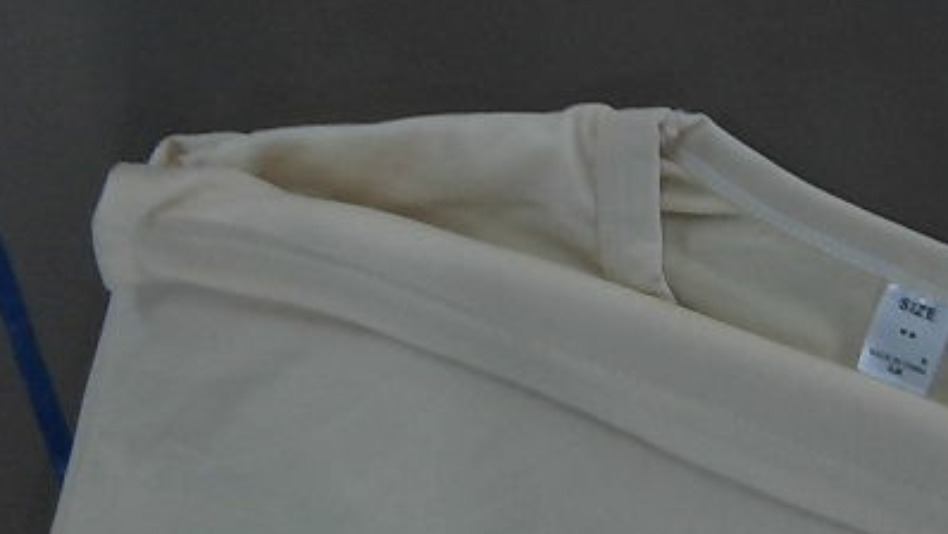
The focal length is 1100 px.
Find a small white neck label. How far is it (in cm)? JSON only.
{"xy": [901, 349], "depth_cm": 30.7}
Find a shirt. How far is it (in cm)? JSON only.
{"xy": [484, 425], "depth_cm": 33.4}
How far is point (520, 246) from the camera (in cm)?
32.6
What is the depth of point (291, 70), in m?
0.332
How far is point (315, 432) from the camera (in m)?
0.343
